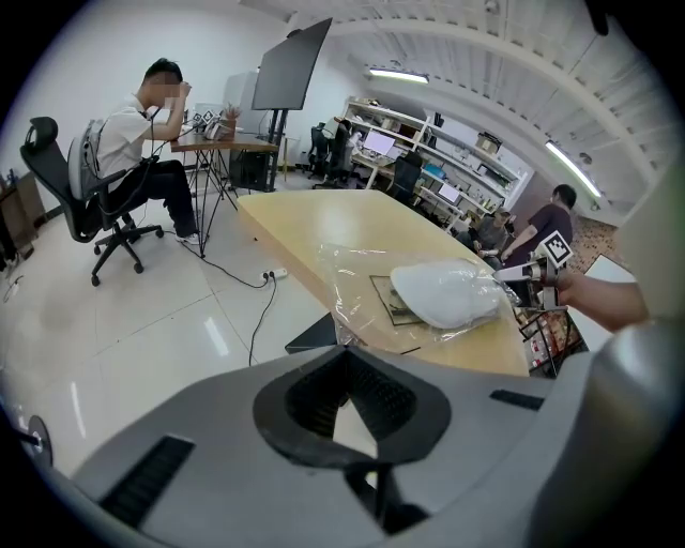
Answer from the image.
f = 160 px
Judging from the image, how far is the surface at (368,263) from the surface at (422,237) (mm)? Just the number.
262
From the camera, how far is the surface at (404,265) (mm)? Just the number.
256
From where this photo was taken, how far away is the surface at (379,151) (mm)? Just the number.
2570
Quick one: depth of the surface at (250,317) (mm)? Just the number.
797
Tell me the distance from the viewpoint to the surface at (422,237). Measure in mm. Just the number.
404
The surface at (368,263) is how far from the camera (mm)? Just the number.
225
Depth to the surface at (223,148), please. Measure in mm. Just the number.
595
